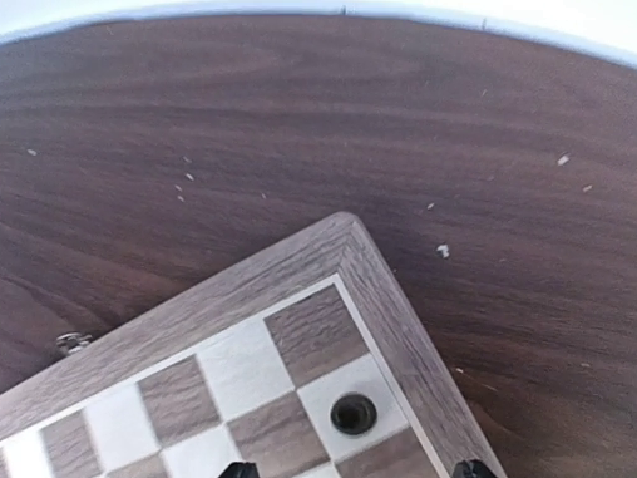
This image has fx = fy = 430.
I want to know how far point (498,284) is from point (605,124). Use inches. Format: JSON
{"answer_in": 4.9}
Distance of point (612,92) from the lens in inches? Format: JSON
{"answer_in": 8.3}
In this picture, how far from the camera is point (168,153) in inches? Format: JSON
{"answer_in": 9.1}
